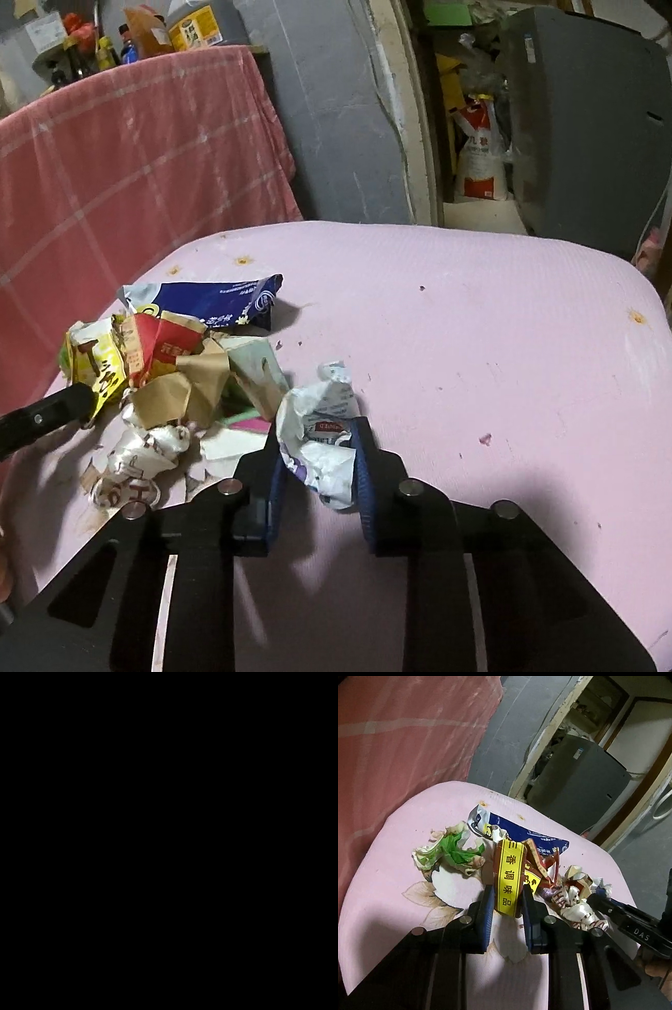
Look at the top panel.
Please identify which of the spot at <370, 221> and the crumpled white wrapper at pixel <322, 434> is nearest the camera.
The crumpled white wrapper at pixel <322, 434> is closest.
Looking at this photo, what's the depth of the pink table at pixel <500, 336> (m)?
Close to 0.139 metres.
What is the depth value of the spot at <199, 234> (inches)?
15.3 inches or so.
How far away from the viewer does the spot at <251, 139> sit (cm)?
The depth is 42.8 centimetres.
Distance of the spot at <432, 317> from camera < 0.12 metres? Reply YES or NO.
NO
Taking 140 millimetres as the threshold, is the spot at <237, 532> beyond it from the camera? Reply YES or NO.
NO
